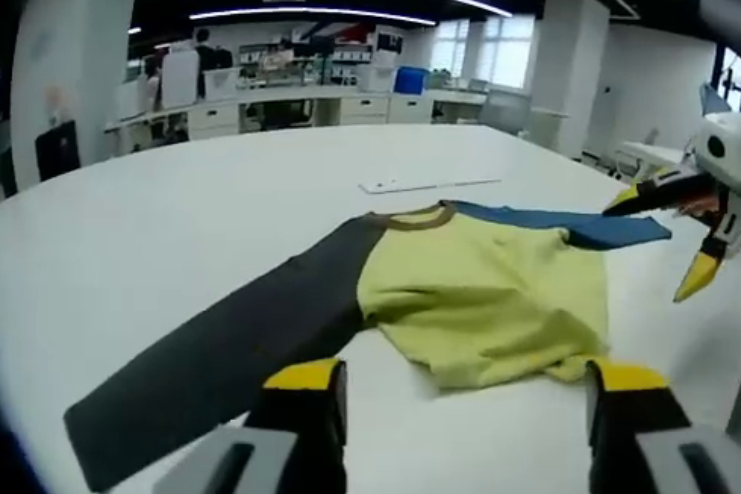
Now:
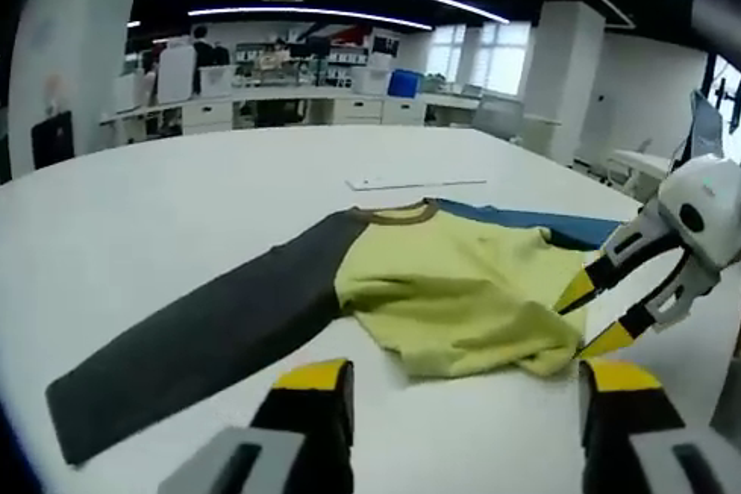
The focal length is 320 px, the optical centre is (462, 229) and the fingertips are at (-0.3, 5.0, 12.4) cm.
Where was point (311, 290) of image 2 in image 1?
[333, 302]
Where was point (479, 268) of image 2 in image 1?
[501, 274]
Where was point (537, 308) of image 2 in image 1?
[564, 315]
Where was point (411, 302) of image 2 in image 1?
[434, 311]
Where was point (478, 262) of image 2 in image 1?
[498, 267]
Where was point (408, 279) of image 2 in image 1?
[431, 289]
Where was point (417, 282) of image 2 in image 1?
[441, 292]
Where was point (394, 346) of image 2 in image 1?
[423, 358]
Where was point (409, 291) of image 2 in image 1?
[433, 301]
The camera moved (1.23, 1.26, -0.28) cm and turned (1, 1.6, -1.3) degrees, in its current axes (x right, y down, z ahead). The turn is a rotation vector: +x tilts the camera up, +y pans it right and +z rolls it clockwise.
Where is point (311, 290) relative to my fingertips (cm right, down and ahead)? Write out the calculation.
Match in image 1: (333, 302)
Lens distortion: noticeable, but triangulation still works here
Without the rotation = (333, 302) rotated by (-1, -1.6, 1.3) degrees = (320, 306)
Disparity in y = 306 - 290 = 16 px
Pixels from centre = 306 - 229 = 77 px
Depth = (focal length · move down - pixels from centre · move ahead) / disparity = (320 · 1.26 - 77 · (-0.28)) / 16 = (403.2 - (-21.56)) / 16 = 424.76 / 16 = 26.5 cm
Right of the camera ≈ -13.8 cm
Down from the camera ≈ 5.6 cm
Offset = (right, down, depth) - fingertips = (-13.8, 5.6, 26.5) - (-0.3, 5.0, 12.4) = (-13.5, 0.6, 14.1) cm
If I closed now, would that point be between the fingertips? no
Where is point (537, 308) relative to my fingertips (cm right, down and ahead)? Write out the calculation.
Match in image 1: (564, 315)
Lens distortion: too large to triangulate
Depth ≈ 24.7 cm
Right of the camera ≈ 6.0 cm
Down from the camera ≈ 6.3 cm
Offset = (right, down, depth) - fingertips = (6.0, 6.3, 24.7) - (-0.3, 5.0, 12.4) = (6.3, 1.3, 12.3) cm
If I closed now, would that point be between the fingertips? no
